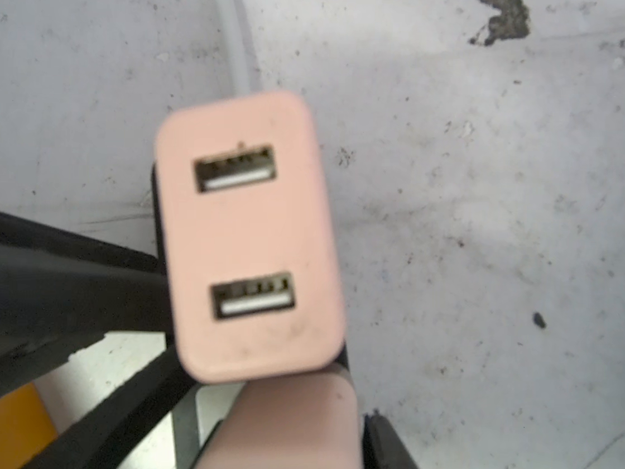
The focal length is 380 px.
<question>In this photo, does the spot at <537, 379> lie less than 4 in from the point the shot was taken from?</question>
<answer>Nope.</answer>
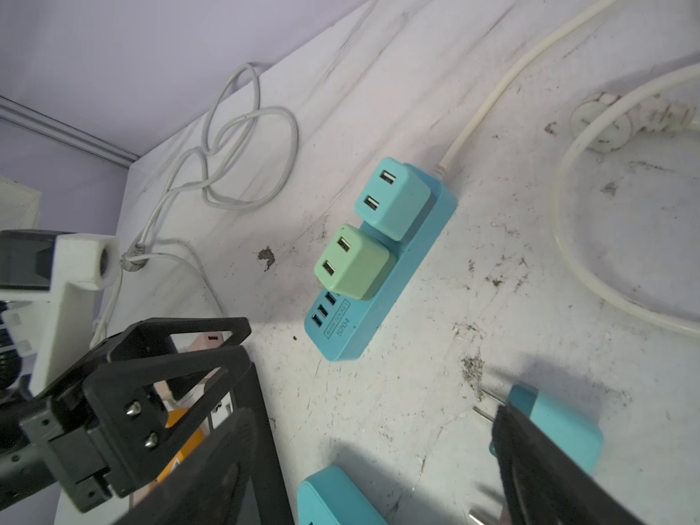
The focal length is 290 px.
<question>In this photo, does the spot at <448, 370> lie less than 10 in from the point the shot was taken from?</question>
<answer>Yep.</answer>
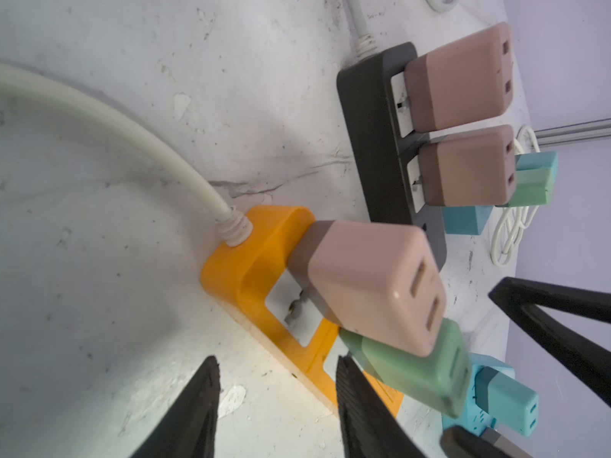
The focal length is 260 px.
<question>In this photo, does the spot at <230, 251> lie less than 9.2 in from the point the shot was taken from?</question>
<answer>Yep.</answer>
